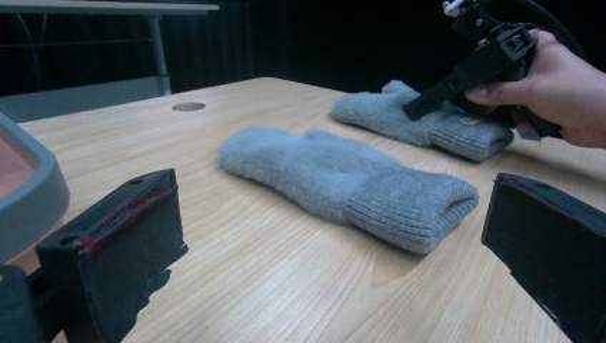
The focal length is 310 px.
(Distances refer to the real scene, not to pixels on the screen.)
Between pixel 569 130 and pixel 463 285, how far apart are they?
201 millimetres

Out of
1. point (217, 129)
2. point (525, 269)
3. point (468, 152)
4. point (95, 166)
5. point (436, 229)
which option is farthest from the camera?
point (217, 129)

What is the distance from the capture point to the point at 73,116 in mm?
435

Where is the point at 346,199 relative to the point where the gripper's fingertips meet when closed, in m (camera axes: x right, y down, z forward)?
(0.021, 0.012, 0.106)

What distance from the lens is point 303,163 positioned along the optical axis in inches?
9.72

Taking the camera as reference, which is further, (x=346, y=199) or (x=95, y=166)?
(x=95, y=166)

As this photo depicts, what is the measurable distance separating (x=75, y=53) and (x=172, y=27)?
488 mm

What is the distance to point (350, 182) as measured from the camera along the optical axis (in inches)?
9.17

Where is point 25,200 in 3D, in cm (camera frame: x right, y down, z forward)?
(-8.1, 0.8, 9.0)

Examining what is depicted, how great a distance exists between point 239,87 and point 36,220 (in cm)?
54.2

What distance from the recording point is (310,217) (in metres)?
0.234

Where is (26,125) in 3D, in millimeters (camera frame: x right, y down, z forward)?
(-361, -61, 402)

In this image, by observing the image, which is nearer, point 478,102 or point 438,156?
point 478,102

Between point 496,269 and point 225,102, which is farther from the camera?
point 225,102

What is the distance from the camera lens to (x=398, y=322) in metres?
0.156

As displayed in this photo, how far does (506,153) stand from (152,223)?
0.383 meters

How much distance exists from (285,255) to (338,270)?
0.115 feet

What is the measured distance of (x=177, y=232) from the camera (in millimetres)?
89

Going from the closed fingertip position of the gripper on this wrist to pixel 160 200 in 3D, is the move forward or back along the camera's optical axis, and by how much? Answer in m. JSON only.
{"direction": "back", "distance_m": 0.034}

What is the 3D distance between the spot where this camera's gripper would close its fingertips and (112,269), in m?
0.072

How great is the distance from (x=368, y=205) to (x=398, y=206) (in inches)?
0.83

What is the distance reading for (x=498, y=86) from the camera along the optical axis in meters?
0.299

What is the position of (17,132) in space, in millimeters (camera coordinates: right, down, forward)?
(-119, -17, 129)

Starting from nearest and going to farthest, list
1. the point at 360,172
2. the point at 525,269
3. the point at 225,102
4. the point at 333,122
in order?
the point at 525,269
the point at 360,172
the point at 333,122
the point at 225,102

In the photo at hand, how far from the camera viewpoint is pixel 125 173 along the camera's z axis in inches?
11.32

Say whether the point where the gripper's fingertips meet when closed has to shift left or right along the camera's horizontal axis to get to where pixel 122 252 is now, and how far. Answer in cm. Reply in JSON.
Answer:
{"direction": "left", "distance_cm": 4.7}

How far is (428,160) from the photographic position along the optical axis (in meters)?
0.329
